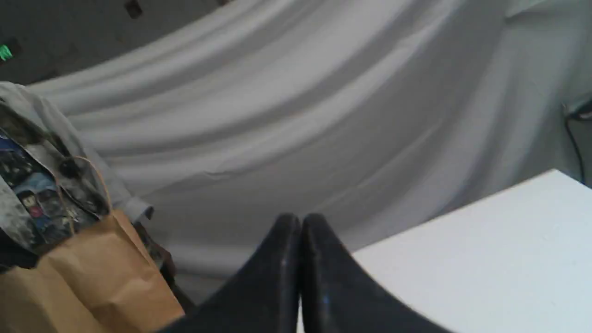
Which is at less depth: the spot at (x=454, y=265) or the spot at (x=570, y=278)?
The spot at (x=570, y=278).

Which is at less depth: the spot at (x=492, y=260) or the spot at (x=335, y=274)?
The spot at (x=335, y=274).

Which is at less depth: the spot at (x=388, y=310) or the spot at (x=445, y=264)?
The spot at (x=388, y=310).

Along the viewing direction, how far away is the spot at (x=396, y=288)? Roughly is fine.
Around 65 cm.

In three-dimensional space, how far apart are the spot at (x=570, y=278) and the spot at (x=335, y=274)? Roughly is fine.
Around 53 cm.

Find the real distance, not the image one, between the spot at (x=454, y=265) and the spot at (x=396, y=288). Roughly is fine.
Around 10 cm.

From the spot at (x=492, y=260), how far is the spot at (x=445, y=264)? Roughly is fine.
Around 7 cm.

